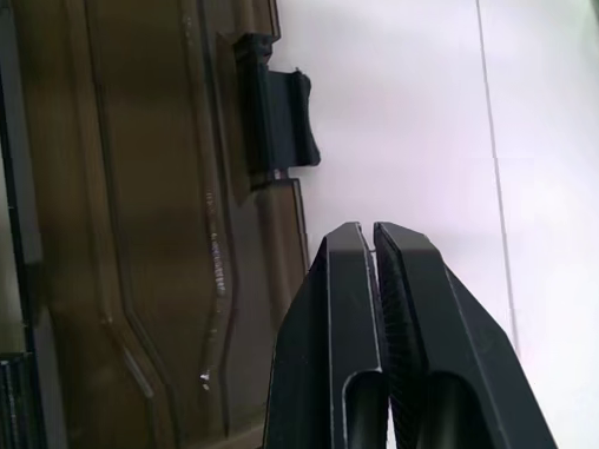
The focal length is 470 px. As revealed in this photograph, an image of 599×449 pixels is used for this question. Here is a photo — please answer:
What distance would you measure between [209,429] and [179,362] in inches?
0.92

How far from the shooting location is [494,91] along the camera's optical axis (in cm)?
27.0

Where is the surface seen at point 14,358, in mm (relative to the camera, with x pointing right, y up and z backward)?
(-68, -32, -111)

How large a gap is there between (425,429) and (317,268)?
0.098ft

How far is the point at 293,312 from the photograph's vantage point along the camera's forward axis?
0.232 feet

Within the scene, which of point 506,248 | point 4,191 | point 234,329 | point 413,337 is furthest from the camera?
point 506,248

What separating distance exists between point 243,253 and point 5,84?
85 millimetres

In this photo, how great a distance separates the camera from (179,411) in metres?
0.14

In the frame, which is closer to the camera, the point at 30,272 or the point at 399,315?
the point at 399,315

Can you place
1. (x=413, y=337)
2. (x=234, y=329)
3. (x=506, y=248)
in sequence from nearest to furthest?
(x=413, y=337)
(x=234, y=329)
(x=506, y=248)

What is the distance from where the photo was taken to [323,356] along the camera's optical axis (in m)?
0.06

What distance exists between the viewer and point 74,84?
5.19 inches

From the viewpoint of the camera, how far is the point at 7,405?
10.9 cm

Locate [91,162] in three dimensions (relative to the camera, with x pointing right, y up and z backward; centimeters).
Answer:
(-6.0, 1.8, -13.3)

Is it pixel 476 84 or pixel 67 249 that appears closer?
pixel 67 249

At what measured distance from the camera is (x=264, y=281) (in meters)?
0.17

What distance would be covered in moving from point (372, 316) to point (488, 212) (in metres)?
0.21

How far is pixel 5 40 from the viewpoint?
0.12 meters

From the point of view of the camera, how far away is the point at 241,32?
0.561 feet

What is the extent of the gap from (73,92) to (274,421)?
0.376 ft

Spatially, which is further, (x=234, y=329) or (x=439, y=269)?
(x=234, y=329)

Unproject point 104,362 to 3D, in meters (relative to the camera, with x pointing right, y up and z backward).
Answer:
(-0.054, -0.038, -0.129)

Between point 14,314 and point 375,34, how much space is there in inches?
7.41
